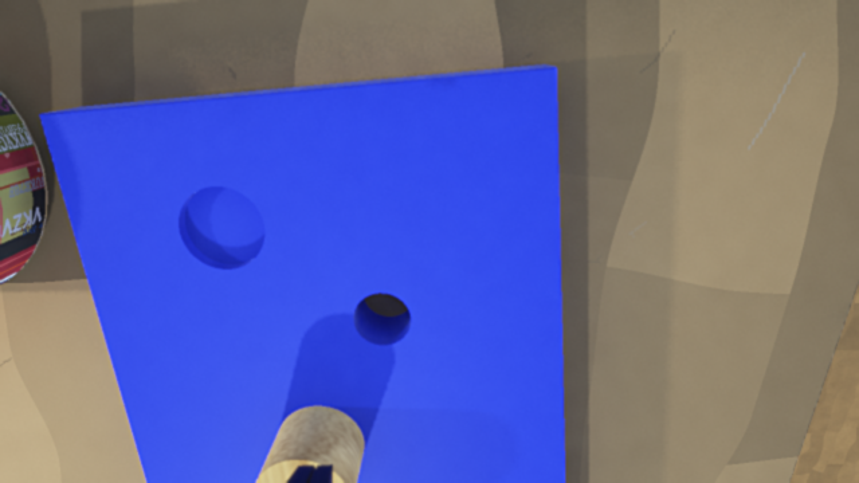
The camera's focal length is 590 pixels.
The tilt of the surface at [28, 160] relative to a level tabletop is 90 deg.
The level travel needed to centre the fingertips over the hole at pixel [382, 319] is 12 mm.
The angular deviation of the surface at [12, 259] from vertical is 1 deg.
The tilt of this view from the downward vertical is 19 deg.
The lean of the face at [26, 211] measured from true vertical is 0 deg.
